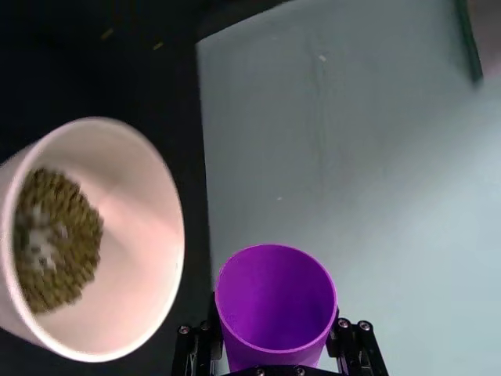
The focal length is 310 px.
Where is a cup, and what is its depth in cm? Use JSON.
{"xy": [124, 178], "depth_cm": 22.5}
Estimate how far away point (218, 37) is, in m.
0.833
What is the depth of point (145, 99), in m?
0.347
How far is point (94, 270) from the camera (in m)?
0.230
